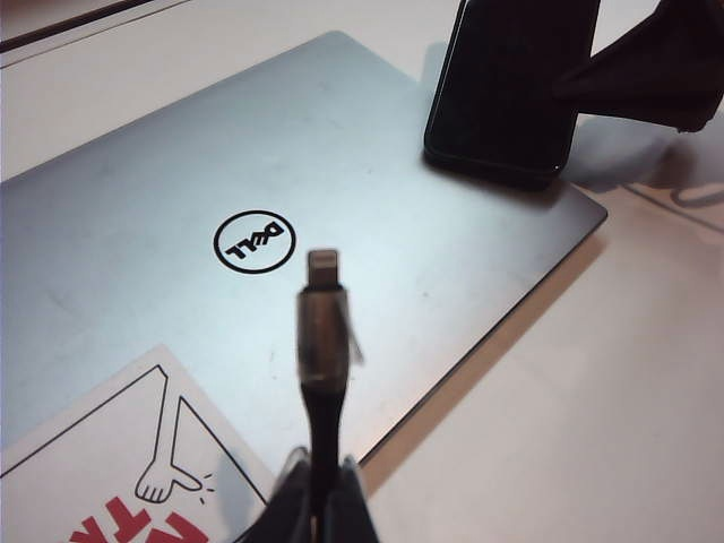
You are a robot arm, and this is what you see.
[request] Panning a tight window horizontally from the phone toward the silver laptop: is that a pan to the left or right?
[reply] left
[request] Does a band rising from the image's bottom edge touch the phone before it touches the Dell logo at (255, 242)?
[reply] no
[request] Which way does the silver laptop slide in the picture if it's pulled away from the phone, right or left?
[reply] left
